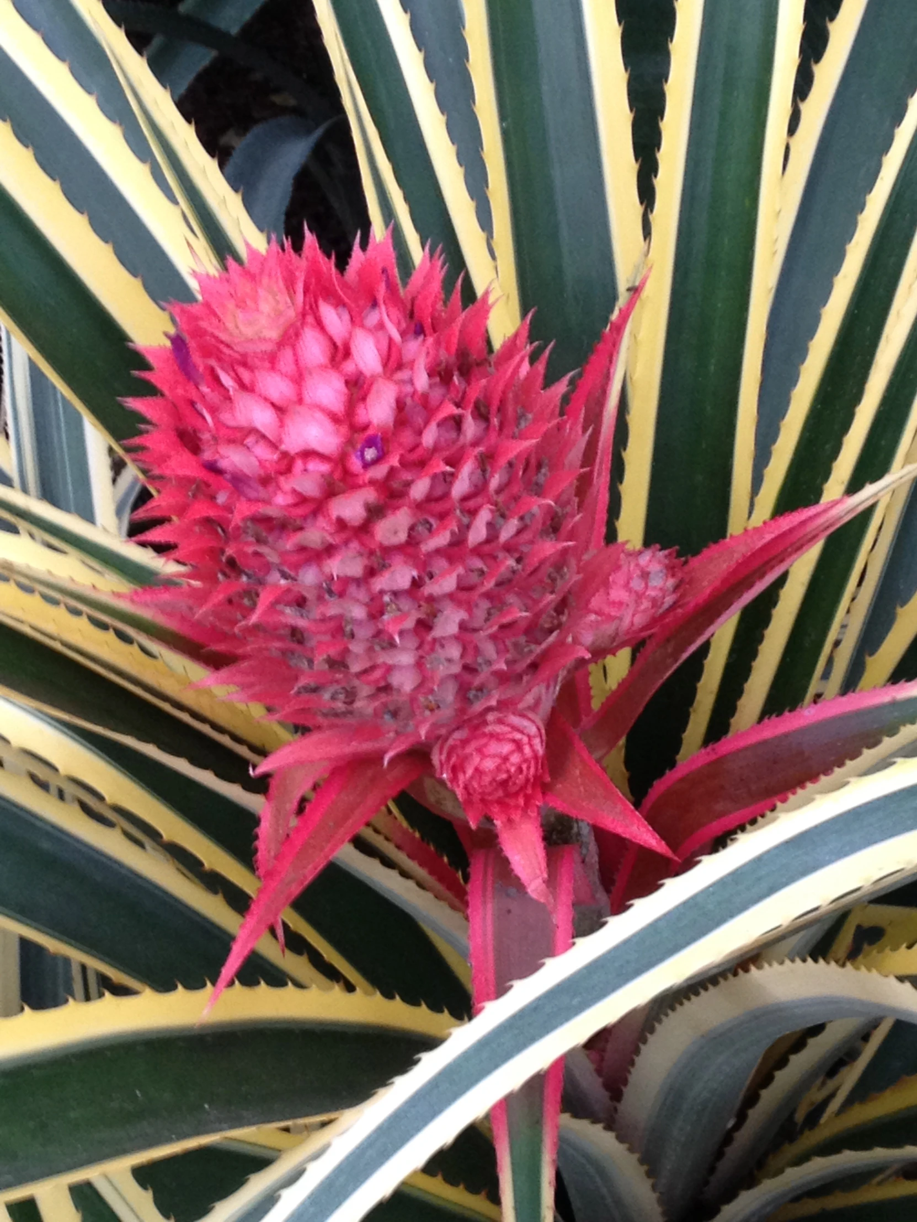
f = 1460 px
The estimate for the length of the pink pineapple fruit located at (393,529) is 16.9 cm.
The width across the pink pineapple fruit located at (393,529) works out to 11.4 cm.
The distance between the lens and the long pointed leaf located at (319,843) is 34.8 cm.
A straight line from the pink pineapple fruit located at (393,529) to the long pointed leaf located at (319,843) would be 7.8 cm long.
